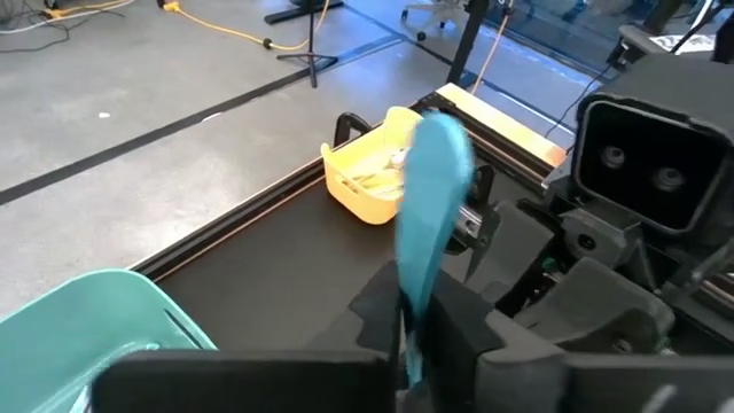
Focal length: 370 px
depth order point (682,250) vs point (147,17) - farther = point (147,17)
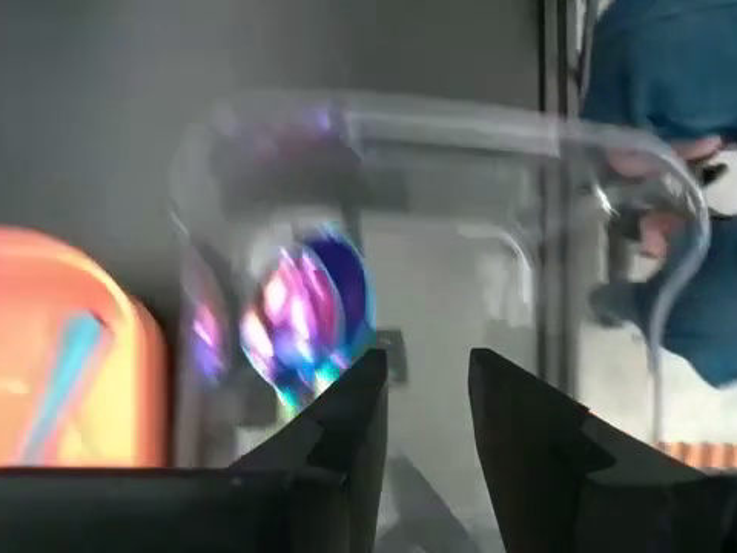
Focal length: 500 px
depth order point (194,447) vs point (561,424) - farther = point (194,447)
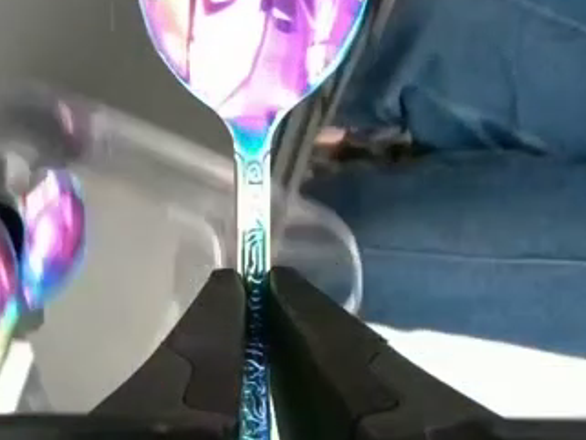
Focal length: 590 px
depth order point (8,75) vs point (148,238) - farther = point (148,238)
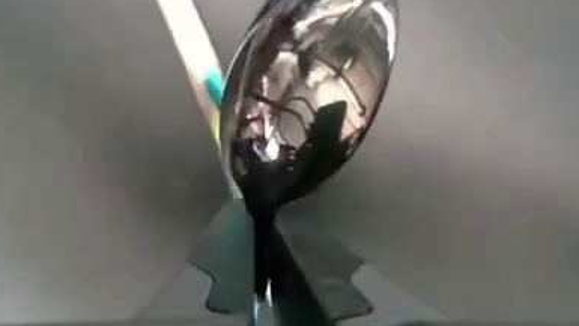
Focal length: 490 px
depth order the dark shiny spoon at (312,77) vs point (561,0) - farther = point (561,0)
